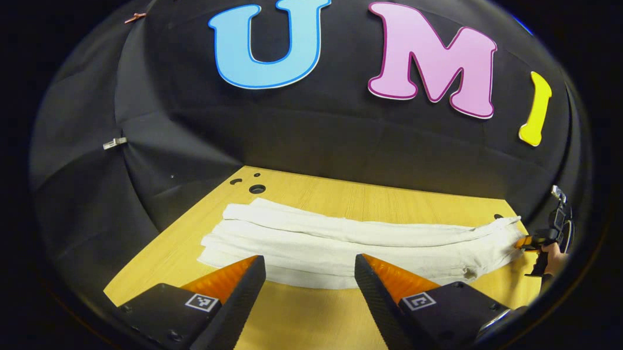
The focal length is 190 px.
(1) From the camera, how far is the cuffs at x=227, y=235?
(A) 39.7 cm
(B) 28.0 cm
Solution: A
(2) Which is closer: the surface at x=285, y=206, the surface at x=377, y=235?
(A) the surface at x=285, y=206
(B) the surface at x=377, y=235
Solution: B
(3) What is the depth value of the surface at x=254, y=167?
(A) 70.9 cm
(B) 39.3 cm
Solution: A
(4) What distance is the surface at x=287, y=62 from the camera at?
(A) 37.0 cm
(B) 18.4 cm
(C) 26.1 cm
(D) 13.0 cm
Solution: A
(5) depth of the surface at x=291, y=34
(A) 58.2 cm
(B) 31.8 cm
Solution: B
(6) Distance from the cuffs at x=227, y=235 to the surface at x=254, y=167?
(A) 36.9 cm
(B) 19.2 cm
Solution: A
(7) Depth to the surface at x=397, y=237, please.
(A) 38.5 cm
(B) 75.6 cm
Solution: A
